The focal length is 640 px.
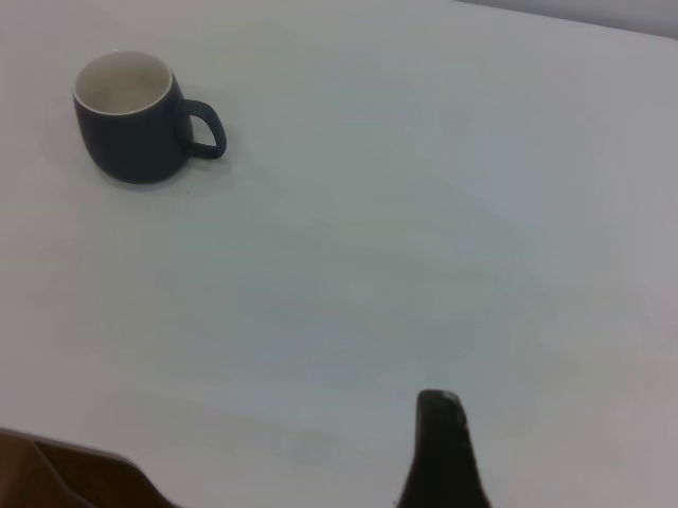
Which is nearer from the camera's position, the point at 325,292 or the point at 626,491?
the point at 626,491

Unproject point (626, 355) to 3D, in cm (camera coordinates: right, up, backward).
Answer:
(22.9, -7.5, -50.8)

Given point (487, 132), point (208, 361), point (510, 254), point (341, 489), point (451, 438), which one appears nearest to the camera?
point (451, 438)

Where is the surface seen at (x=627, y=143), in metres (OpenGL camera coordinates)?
(0.283, 0.112, -0.626)

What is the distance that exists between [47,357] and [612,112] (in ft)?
1.853

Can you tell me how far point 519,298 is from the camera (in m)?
0.534

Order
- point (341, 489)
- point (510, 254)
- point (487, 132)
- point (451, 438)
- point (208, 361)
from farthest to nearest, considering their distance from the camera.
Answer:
point (487, 132)
point (510, 254)
point (208, 361)
point (341, 489)
point (451, 438)

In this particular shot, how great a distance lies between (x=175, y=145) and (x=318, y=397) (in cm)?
25.4

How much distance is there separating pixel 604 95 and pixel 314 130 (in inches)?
11.73

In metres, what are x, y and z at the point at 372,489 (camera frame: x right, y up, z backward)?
(0.027, -0.161, -0.452)

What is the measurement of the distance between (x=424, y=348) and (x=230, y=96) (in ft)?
1.072

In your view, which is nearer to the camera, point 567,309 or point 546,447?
point 546,447

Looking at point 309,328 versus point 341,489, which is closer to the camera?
point 341,489

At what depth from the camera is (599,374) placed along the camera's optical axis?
19.68 inches

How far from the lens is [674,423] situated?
18.88 inches

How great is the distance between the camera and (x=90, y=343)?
507 mm

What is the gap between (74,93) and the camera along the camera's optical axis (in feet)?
1.668

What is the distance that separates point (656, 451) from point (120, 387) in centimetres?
39.6

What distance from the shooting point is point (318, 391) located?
0.489 meters

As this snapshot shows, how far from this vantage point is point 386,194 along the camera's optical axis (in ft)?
1.934

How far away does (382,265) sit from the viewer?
549mm

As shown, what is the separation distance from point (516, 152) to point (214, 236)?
0.970ft

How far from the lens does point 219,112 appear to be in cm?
64.1
